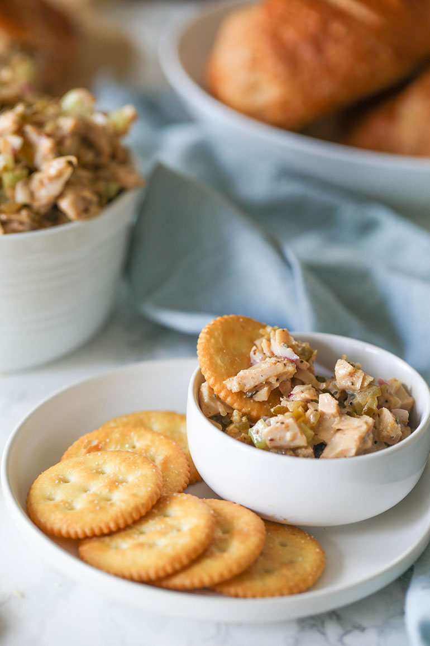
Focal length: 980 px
Q: Which is largest, the diced chicken piece @ (262, 375) or the salad spilling over bowl @ (309, 403)? Tell me briefly.
A: The salad spilling over bowl.
Q: What's the depth to the diced chicken piece @ (262, 375)? Use cm. A rough figure will do. Tell me briefly.
A: Maybe 35 cm.
Q: What size is the cracker with salt crystal @ (94, 493) along its longest edge? Use cm. A rough figure will do. Tell me briefly.
A: Roughly 5 cm.
